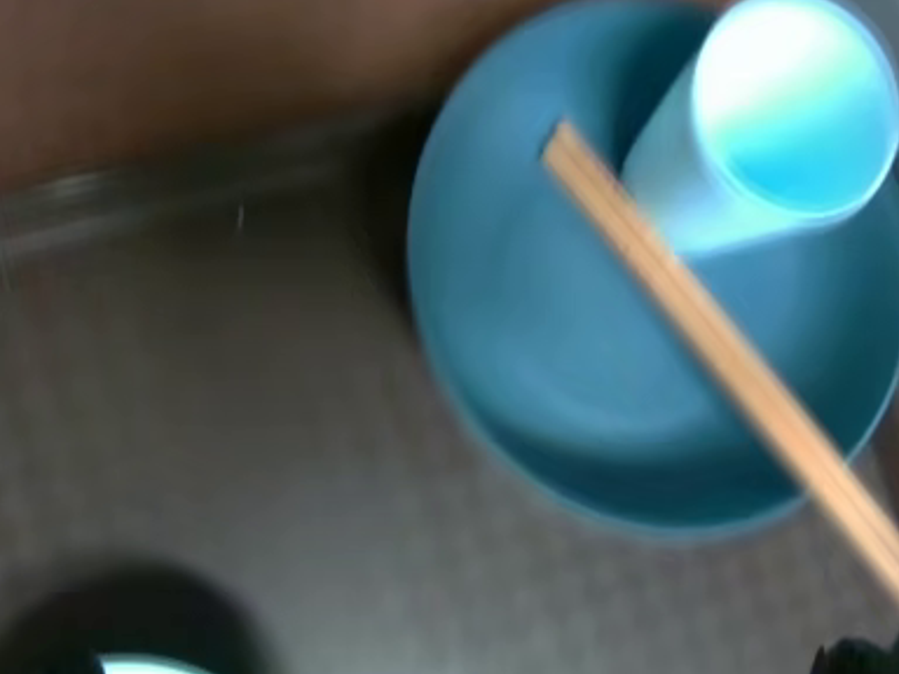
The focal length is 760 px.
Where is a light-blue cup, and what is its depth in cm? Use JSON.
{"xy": [764, 153], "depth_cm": 29.9}
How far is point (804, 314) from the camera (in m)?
0.326
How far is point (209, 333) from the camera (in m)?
0.288
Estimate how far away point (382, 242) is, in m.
0.303
